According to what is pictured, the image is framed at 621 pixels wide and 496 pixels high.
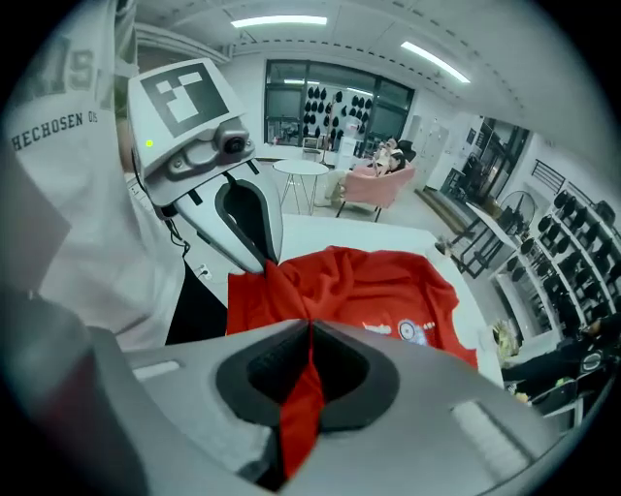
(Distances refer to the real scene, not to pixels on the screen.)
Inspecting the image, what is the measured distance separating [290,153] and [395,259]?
3.908 meters

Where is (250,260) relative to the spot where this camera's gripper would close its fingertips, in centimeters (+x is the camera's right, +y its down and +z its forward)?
(-4.7, -4.3, 2.4)

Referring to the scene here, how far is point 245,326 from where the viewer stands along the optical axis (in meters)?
0.197

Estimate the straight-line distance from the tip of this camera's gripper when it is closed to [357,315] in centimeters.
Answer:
16.6

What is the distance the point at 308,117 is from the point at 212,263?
3826mm

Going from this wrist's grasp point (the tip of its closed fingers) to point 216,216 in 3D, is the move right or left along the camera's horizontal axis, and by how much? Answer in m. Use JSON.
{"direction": "left", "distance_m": 0.071}

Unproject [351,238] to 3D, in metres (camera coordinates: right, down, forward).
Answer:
(0.114, -0.028, 0.388)

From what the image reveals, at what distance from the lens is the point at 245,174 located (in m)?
0.125

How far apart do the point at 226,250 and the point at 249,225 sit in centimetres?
4.8

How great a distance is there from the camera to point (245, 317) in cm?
20.6

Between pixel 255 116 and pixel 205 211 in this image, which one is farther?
pixel 255 116

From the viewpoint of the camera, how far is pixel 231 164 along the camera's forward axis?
0.114 metres

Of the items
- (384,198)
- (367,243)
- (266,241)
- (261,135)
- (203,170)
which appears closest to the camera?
(203,170)

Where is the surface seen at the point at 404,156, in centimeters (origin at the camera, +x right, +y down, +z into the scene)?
(106.3, -104.7, 132.6)

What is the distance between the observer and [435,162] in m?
2.674

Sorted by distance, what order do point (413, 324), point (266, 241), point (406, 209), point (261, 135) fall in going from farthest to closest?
point (261, 135) > point (406, 209) > point (413, 324) > point (266, 241)

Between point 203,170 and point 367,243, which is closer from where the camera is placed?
point 203,170

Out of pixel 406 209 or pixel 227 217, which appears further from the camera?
pixel 406 209

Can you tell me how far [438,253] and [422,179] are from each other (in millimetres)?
4155

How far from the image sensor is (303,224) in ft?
1.348

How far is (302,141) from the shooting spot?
10.598 ft

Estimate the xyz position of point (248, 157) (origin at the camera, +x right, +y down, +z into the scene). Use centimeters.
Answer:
(-5.9, -9.0, 12.4)

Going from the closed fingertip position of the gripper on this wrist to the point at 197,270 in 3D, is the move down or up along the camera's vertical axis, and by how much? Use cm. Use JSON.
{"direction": "down", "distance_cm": 13.5}

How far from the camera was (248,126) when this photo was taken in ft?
9.072

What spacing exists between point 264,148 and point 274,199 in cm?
407.5

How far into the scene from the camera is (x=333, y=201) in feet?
6.583

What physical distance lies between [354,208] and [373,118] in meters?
2.816
